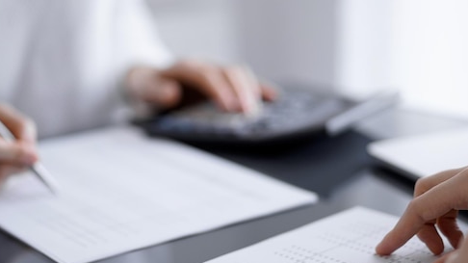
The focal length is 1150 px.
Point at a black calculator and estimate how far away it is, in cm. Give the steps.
Position in the image: (269, 118)
Edge pixels: (138, 123), (396, 102)
Apparent size = sqrt((396 - 138)^2 + (123 - 102)^2) = 259 px
True size: about 20.0 cm
Depth = focal length * true size / apparent size = 1150 * 20.0 / 259 = 88.8 cm
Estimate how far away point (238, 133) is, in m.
0.853
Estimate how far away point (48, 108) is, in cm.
100.5
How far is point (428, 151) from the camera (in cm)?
79.4
